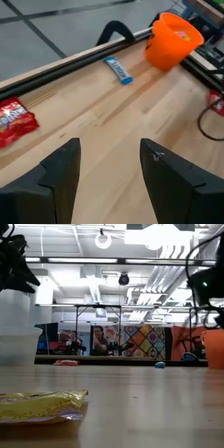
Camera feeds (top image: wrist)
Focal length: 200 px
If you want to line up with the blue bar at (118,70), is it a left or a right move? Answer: right
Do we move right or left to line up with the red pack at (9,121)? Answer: left
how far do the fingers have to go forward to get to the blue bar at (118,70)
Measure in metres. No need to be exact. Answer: 0.42 m
